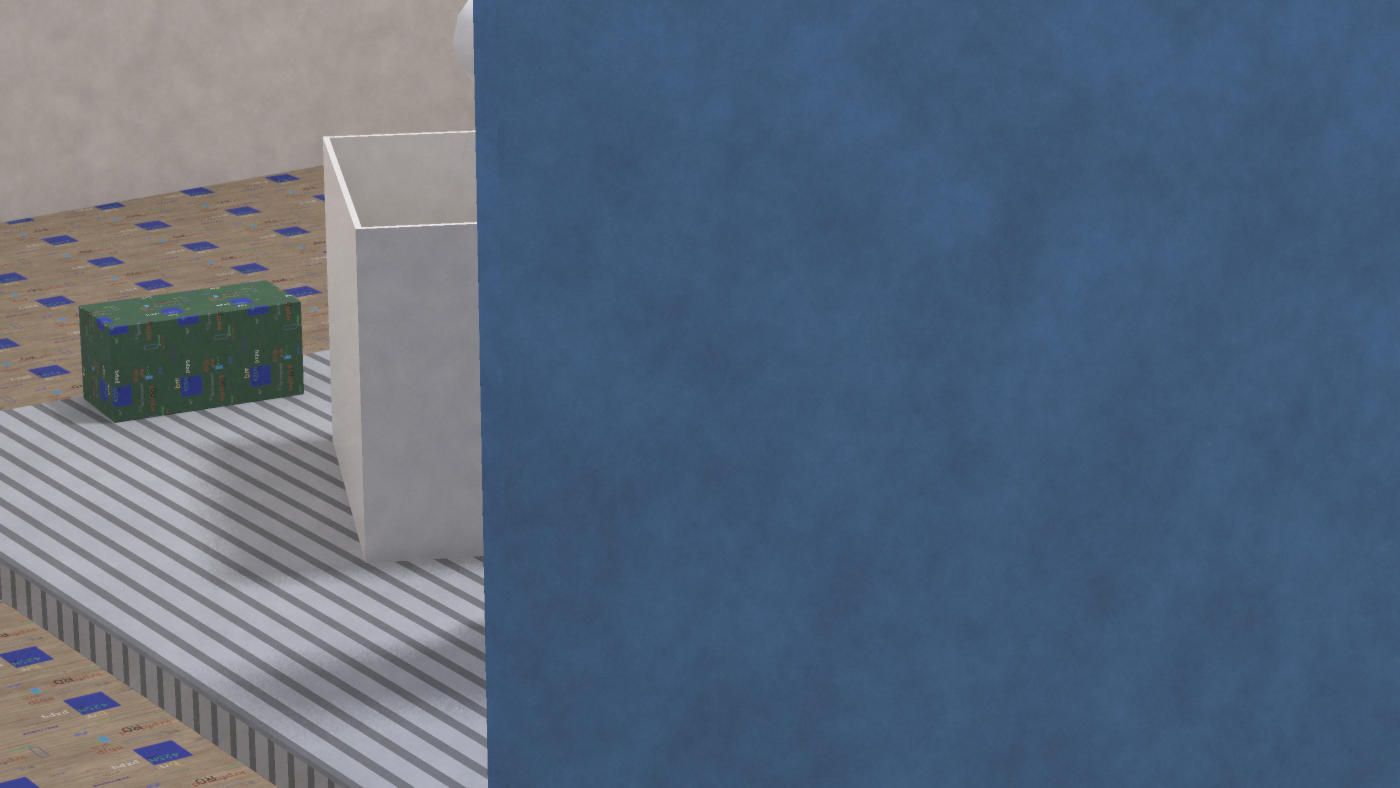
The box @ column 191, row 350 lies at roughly 2.53m from the camera.
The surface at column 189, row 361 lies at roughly 2.53m from the camera.
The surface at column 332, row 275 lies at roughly 2.39m from the camera.
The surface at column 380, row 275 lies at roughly 2.18m from the camera.
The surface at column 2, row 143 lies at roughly 6.00m from the camera.
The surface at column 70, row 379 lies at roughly 5.14m from the camera.
